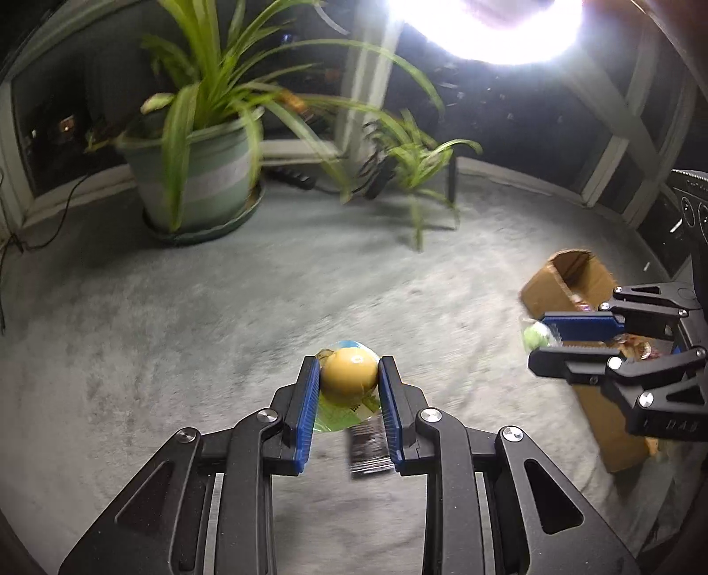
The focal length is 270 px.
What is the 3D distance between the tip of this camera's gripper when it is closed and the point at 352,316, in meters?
0.093

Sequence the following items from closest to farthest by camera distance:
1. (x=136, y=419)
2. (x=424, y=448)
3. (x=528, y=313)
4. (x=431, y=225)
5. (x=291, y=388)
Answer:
(x=424, y=448), (x=291, y=388), (x=136, y=419), (x=528, y=313), (x=431, y=225)

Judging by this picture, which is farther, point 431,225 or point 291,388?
point 431,225

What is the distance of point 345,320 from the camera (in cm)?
21.8

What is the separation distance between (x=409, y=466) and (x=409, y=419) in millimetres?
16

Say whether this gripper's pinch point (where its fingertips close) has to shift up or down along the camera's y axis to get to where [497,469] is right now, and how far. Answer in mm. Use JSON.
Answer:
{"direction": "down", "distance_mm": 18}

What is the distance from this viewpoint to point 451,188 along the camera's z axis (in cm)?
34.6

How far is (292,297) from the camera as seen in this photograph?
0.223 metres

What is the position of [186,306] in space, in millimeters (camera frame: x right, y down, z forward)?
(-135, 11, 199)

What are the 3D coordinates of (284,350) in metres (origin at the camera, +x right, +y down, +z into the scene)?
(-0.047, 0.042, 0.193)

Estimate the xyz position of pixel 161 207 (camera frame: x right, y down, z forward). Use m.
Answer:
(-0.180, -0.083, 0.208)

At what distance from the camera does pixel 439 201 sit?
37.6 cm

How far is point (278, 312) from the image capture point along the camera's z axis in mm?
211

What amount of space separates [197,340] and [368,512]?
6.76 inches

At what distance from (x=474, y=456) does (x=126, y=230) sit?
373 mm

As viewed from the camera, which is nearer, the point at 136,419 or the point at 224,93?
the point at 136,419

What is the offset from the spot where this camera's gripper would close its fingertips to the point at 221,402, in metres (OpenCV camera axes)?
(-0.085, 0.039, 0.028)

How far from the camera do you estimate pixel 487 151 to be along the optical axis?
0.490 meters

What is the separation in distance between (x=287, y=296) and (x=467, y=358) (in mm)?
163

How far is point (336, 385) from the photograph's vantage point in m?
0.115

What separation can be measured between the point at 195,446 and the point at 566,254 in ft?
1.232

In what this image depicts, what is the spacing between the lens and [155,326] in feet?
0.594

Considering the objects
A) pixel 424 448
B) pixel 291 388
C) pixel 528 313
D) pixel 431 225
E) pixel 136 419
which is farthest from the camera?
pixel 431 225

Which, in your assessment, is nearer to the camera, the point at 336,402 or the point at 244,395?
the point at 336,402

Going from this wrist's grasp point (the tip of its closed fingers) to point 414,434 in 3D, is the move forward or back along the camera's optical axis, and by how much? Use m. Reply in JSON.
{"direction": "back", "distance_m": 0.055}

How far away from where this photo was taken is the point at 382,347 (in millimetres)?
208

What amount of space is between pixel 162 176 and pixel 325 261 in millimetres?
175
